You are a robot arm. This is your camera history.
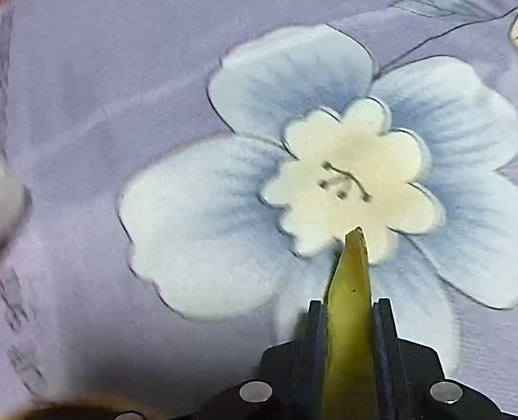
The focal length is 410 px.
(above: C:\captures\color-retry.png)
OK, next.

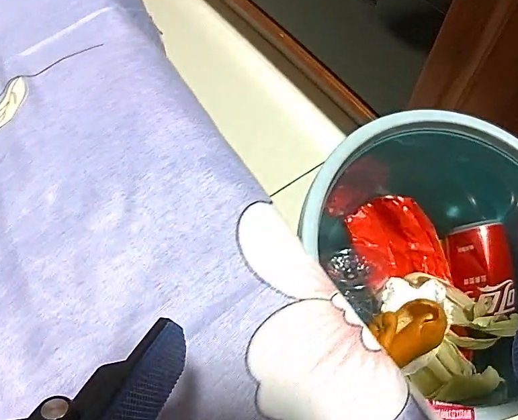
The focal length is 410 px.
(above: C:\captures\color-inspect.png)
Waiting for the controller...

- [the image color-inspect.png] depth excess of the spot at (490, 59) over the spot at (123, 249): 9 in
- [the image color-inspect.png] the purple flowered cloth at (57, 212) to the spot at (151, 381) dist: 5 in
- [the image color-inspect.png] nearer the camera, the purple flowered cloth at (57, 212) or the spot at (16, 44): the purple flowered cloth at (57, 212)
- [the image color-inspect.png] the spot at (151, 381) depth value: 4 in
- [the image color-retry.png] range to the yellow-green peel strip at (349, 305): 5 in
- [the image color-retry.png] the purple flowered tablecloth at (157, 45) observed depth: 7 in
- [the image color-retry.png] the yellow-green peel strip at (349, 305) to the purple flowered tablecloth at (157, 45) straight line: 6 in
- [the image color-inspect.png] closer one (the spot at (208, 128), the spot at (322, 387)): the spot at (322, 387)
